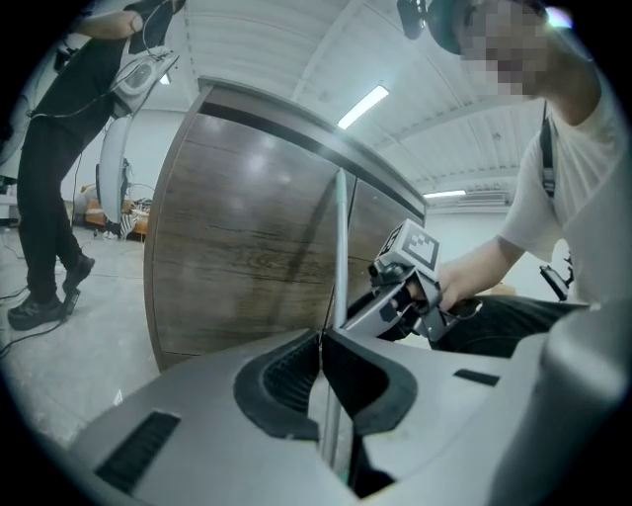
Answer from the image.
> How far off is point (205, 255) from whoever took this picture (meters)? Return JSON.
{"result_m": 0.218}
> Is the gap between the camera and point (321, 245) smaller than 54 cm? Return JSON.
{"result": true}
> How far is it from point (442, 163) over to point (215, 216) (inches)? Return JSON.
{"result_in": 160.1}
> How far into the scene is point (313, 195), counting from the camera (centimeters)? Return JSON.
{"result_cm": 30.1}
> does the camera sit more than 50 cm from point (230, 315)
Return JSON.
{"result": false}
